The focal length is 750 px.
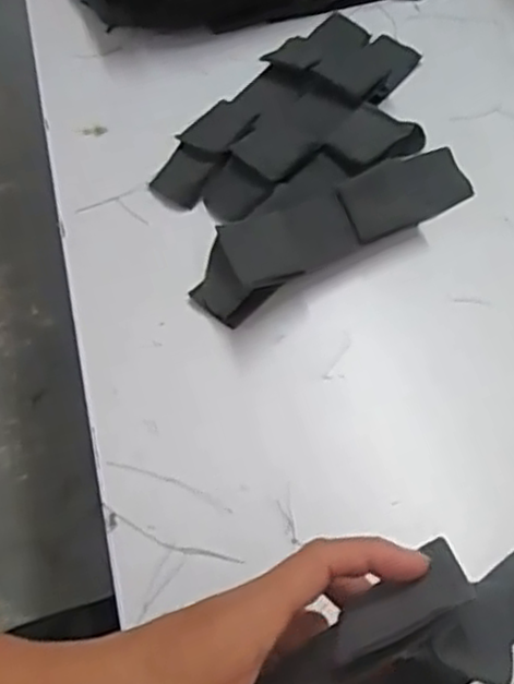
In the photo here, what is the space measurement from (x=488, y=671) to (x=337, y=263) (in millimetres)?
279

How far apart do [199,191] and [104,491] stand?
22.0cm

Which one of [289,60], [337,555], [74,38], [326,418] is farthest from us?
[74,38]

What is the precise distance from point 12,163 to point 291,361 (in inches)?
56.19

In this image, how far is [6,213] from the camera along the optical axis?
167.5 centimetres

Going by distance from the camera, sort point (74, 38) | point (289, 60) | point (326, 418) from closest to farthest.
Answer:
point (326, 418)
point (289, 60)
point (74, 38)

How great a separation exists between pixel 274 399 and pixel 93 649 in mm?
199

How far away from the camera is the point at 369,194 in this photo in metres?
0.496

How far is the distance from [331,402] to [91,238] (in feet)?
0.708

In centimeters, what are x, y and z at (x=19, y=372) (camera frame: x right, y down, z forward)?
(-43.0, 4.6, 144.8)

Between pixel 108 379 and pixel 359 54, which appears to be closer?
pixel 108 379

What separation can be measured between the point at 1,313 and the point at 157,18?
103.2cm

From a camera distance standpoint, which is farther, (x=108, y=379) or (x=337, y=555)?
(x=108, y=379)

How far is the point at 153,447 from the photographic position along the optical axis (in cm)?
46.0

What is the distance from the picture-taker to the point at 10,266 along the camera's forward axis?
5.270 feet

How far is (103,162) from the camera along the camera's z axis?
577 millimetres

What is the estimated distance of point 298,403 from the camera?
1.519 feet

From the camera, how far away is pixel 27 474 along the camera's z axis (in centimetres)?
134.2

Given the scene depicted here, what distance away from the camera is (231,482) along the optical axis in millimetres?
447

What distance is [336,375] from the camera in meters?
0.469

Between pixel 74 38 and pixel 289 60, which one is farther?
pixel 74 38

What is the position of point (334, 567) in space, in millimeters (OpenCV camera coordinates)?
(30, 83, 298)

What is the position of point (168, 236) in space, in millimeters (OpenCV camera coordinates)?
(-63, -78, 545)
